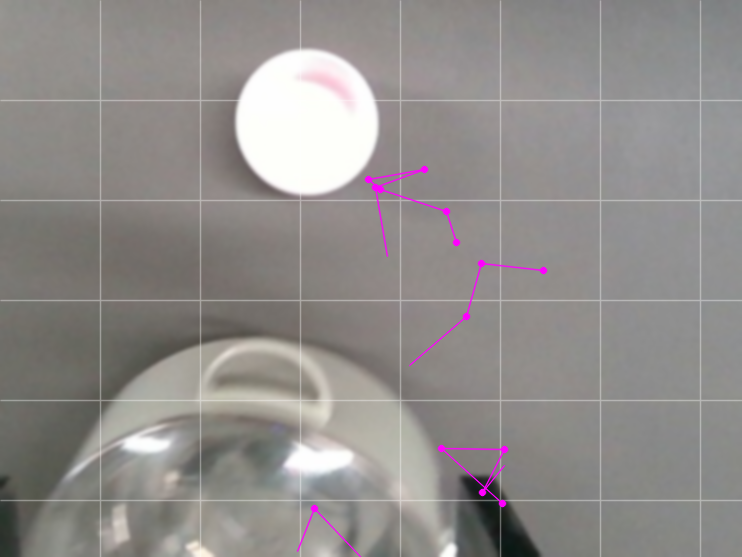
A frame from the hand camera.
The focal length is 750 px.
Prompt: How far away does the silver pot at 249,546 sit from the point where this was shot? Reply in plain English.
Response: Roughly 52.6 cm from the viewpoint.

